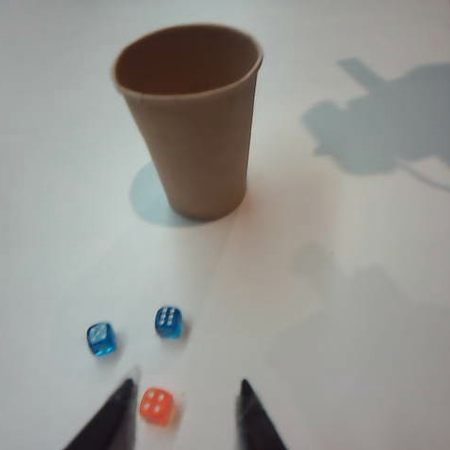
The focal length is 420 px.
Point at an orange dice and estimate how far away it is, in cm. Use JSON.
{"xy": [156, 403], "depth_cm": 18.6}
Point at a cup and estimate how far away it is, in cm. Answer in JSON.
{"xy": [187, 77], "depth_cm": 25.7}
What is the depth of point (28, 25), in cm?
48.3
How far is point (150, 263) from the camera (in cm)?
25.1
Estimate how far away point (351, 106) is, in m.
0.338
